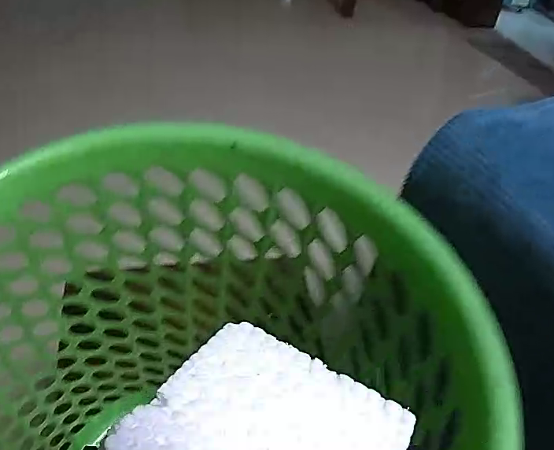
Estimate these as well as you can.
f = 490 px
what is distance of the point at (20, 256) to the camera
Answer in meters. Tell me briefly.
About 0.23 m from the camera.
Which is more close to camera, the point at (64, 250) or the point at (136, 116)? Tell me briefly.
Going with the point at (64, 250).
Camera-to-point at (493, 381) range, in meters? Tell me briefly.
Around 0.16 m.
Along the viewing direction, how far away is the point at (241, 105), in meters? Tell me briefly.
Roughly 1.49 m from the viewpoint.
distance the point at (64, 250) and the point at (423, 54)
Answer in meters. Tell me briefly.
2.08 m
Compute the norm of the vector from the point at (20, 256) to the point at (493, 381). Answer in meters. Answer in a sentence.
It comes to 0.23 m.
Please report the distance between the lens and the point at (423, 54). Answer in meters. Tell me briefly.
Somewhere near 2.01 m.
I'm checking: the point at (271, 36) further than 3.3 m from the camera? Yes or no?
no
